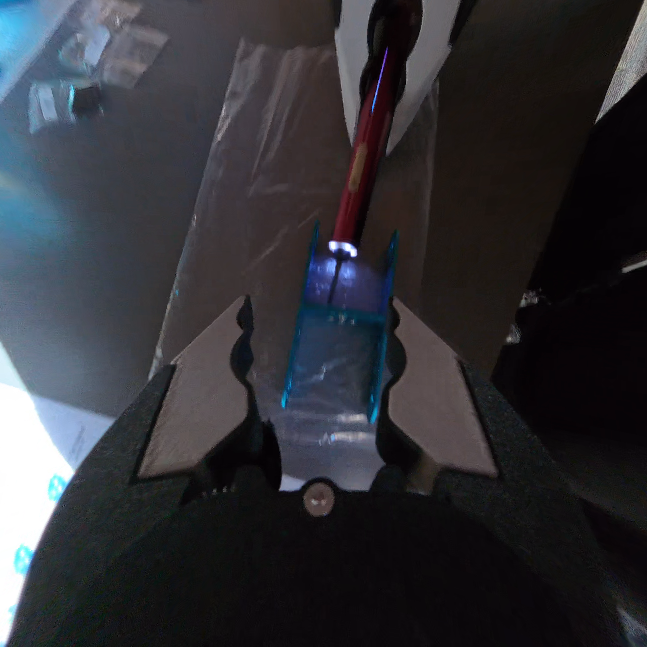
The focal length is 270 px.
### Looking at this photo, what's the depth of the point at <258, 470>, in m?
0.059 meters

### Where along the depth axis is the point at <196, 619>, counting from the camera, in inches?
1.5 inches

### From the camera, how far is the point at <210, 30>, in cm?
23.6 centimeters

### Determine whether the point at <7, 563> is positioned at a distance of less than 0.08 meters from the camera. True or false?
false

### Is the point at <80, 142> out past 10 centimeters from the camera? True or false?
true

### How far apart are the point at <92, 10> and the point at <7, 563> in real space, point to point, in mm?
424 millimeters

